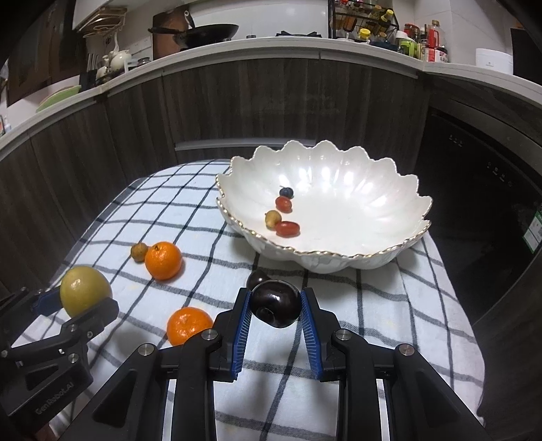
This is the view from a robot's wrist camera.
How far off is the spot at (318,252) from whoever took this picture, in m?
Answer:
~0.160 meters
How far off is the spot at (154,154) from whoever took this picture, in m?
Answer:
~0.864 meters
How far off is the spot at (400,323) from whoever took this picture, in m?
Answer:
~0.162 meters
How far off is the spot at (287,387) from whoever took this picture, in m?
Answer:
~0.135 meters
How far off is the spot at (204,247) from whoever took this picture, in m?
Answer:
~0.269 meters
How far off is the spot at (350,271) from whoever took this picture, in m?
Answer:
~0.226 meters
